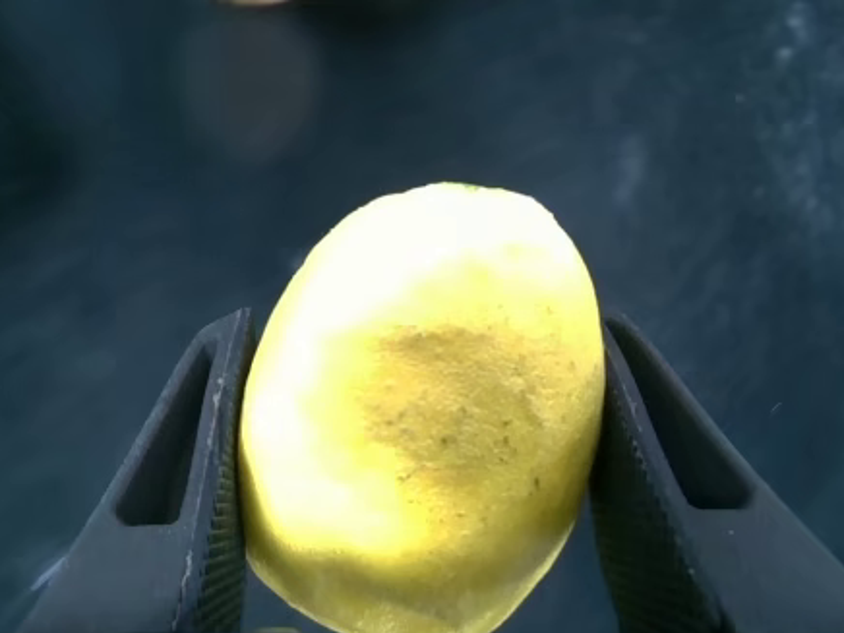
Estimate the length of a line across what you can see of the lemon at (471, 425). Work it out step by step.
Real span ≈ 4.8 cm
Edge pixels: (251, 373), (593, 455)
Apparent span = √((593 − 251)² + (455 − 373)²) = 352 px
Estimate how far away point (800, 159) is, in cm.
25.7
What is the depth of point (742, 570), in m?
0.064
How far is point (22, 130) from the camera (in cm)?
17.3
